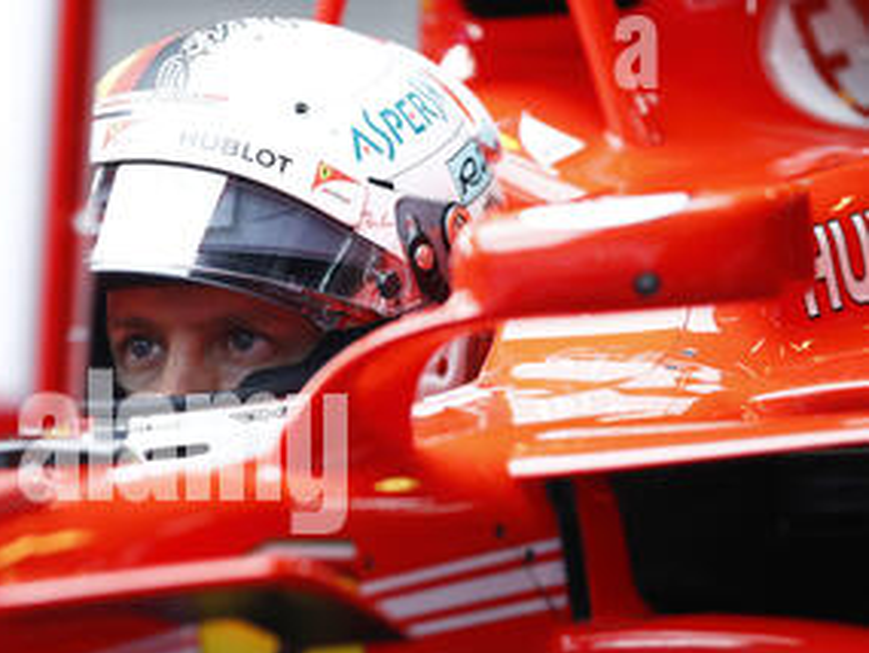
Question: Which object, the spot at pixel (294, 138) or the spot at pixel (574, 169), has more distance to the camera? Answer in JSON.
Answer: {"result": "spot at pixel (574, 169)"}

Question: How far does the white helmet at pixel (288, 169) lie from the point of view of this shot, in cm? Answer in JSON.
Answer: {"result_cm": 211}

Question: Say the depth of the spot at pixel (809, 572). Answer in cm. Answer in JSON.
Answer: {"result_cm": 194}

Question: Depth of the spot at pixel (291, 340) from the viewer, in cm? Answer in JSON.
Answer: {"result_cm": 217}

